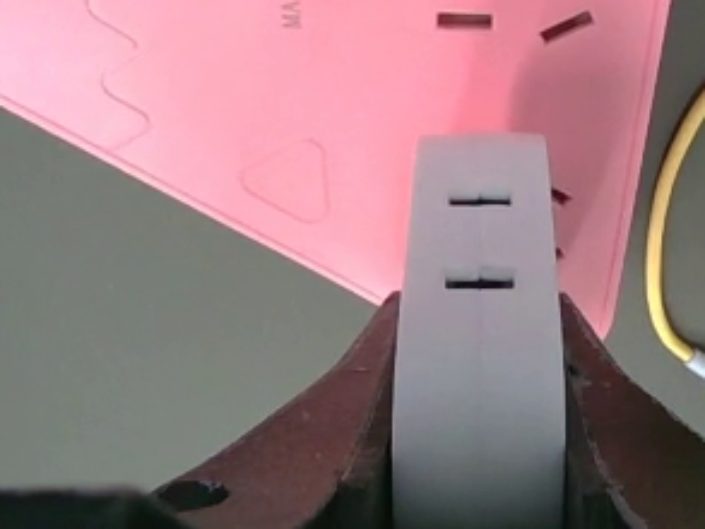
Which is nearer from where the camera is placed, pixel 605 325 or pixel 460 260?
pixel 460 260

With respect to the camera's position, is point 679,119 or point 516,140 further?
point 679,119

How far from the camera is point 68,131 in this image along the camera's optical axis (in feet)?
0.473

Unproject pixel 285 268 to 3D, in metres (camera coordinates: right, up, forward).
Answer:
(-0.014, 0.000, 0.212)

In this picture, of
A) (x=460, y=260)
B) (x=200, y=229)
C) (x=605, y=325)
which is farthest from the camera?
(x=200, y=229)

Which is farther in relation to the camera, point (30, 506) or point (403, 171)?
point (403, 171)

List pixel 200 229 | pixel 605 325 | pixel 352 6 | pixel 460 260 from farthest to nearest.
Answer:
1. pixel 200 229
2. pixel 605 325
3. pixel 352 6
4. pixel 460 260

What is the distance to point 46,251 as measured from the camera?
22.8cm

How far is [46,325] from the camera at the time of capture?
24.5cm

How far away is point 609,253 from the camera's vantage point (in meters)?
0.149

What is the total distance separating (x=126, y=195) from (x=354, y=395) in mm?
123

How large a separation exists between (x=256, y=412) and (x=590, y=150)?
0.440ft

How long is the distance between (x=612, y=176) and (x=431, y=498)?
0.080 m

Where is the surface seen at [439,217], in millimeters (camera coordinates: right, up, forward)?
(10, 5, 109)

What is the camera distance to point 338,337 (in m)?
0.222

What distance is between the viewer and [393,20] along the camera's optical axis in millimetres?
128

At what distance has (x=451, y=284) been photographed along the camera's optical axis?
0.104 metres

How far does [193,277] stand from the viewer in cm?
22.1

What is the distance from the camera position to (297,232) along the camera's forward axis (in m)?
0.153

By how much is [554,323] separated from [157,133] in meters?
0.072

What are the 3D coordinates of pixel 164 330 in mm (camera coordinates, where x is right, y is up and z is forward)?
(-43, -15, 235)

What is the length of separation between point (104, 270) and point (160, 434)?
0.055 m
